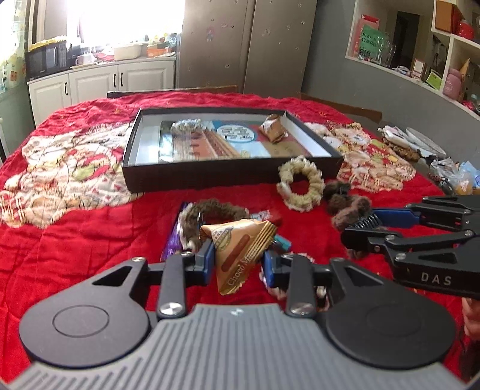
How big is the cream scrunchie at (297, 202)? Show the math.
True span ≈ 6.9 cm
Opposite edges: (285, 162), (315, 205)
Span in the image = √((315 - 285)² + (205 - 162)²) = 52 px
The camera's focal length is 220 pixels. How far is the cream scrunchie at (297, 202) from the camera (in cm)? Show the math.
Distance from the camera = focal length × true span / span in the image = 220 × 6.9 / 52 = 29.2 cm
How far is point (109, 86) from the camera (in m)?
1.433
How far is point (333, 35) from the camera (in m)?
1.178
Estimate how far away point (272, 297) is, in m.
0.177
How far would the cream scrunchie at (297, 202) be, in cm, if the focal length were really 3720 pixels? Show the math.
Distance from the camera = focal length × true span / span in the image = 3720 × 6.9 / 52 = 493.6 cm
